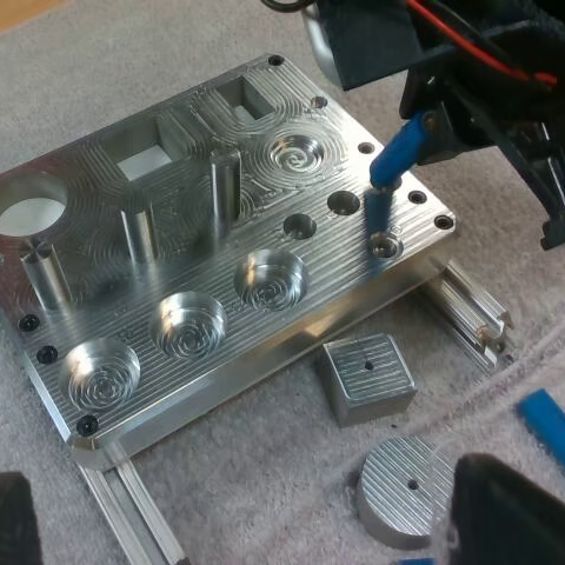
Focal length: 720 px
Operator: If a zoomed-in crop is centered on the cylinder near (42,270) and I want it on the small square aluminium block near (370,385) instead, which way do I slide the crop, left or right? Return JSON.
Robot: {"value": "right"}
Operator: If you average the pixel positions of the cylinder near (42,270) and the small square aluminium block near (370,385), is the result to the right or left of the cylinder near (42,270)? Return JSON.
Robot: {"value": "right"}
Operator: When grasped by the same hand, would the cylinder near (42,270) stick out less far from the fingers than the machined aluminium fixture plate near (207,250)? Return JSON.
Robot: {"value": "yes"}
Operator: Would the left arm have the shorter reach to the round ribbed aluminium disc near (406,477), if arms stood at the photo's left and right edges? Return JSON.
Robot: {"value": "no"}
